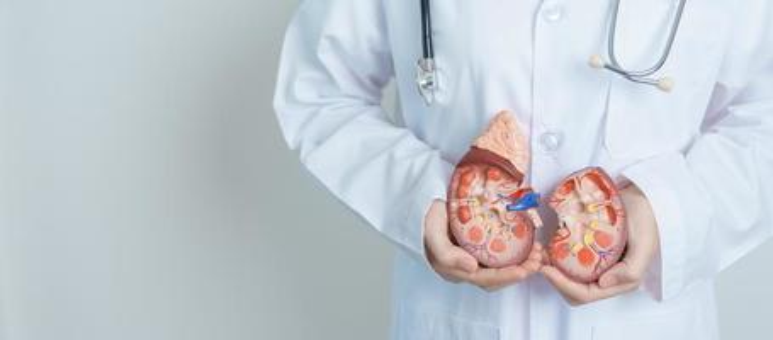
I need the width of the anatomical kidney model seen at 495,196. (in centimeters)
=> 9 centimeters.
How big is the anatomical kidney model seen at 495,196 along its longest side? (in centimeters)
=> 16 centimeters.
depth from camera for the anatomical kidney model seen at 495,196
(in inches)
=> 62 inches.
